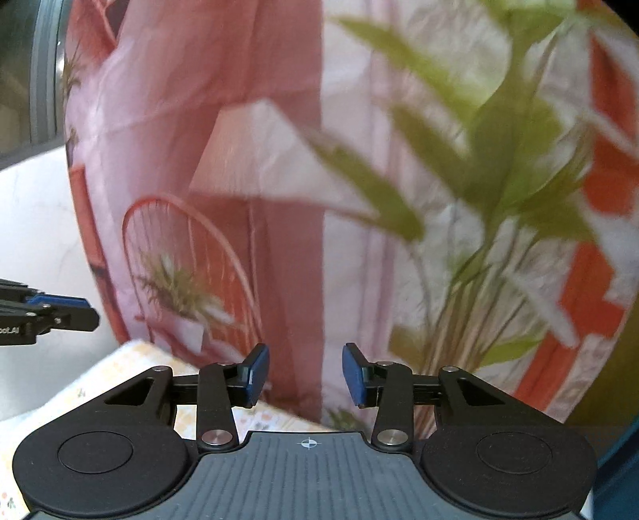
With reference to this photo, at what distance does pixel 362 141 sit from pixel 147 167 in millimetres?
391

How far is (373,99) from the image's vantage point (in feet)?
0.838

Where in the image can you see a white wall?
[36, 240]

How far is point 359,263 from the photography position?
0.347 m

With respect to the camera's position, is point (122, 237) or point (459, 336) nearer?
point (459, 336)

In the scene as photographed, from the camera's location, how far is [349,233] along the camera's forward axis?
33.6 cm

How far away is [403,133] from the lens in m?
0.259

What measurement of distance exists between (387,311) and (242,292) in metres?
0.231

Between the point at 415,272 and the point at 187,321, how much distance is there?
0.472 metres

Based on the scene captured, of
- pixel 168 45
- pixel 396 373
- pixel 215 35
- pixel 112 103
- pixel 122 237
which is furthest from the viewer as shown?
pixel 122 237

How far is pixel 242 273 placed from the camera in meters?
0.447

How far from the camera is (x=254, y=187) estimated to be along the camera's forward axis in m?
0.367

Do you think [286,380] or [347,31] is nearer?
[347,31]

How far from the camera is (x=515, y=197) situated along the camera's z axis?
23.1 cm

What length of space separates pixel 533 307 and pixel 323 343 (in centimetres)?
29.2

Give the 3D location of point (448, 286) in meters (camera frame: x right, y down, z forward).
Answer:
(0.152, 0.008, 0.303)

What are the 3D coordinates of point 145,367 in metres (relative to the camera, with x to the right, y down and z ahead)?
(-0.341, 0.182, 0.529)

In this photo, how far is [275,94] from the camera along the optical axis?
0.972 feet
